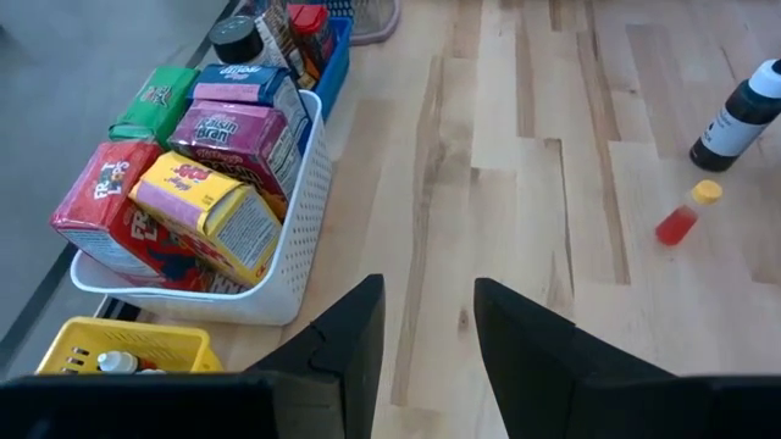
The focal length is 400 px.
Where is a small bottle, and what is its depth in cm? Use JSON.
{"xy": [674, 227], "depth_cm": 30.9}
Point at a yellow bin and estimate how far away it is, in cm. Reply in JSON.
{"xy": [169, 345], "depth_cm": 27.9}
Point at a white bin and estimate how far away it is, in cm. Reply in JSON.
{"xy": [266, 305], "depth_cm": 27.1}
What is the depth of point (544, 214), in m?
0.350
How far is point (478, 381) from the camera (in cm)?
28.2
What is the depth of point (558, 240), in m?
0.334
